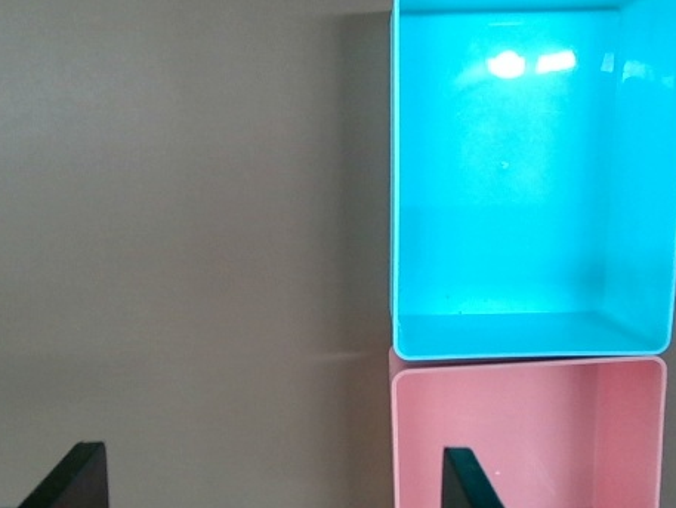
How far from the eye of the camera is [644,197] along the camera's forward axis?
0.53 m

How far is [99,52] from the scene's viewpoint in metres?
0.54

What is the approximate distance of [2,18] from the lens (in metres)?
0.53

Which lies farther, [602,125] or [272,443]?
[272,443]

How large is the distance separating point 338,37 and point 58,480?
49.8cm

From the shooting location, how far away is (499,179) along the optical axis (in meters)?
0.57

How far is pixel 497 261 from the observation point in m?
0.59

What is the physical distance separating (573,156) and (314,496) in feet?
1.47

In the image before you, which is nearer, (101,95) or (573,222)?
(101,95)

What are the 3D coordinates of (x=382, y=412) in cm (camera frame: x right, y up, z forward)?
(4.7, -16.8, 60.9)

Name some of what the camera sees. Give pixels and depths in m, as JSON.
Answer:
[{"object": "pink bin", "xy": [521, 471], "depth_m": 0.624}, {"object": "blue bin", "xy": [543, 160], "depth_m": 0.572}]

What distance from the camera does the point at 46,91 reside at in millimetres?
546

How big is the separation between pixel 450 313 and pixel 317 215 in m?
0.17

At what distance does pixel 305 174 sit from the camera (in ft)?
1.86

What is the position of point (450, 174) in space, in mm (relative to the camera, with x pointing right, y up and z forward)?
(111, 79, 572)

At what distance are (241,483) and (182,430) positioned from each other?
0.09m

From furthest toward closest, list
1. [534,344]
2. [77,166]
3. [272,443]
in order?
[272,443]
[77,166]
[534,344]

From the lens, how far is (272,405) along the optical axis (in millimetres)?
605
